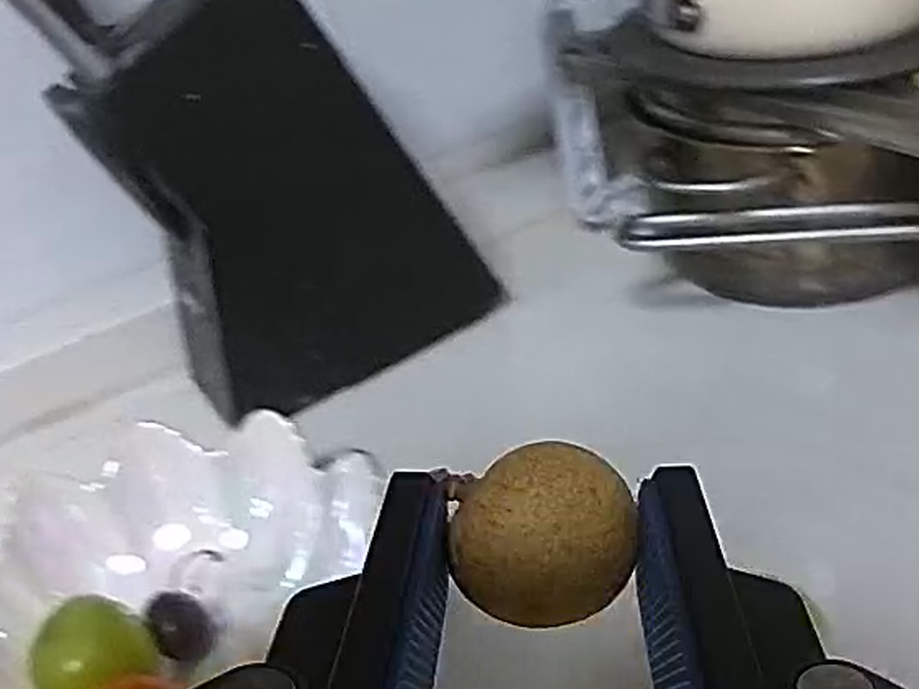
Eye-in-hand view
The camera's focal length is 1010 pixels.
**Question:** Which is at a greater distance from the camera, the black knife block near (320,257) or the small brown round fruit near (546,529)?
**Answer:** The black knife block.

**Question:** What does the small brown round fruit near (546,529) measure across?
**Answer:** 0.021 meters.

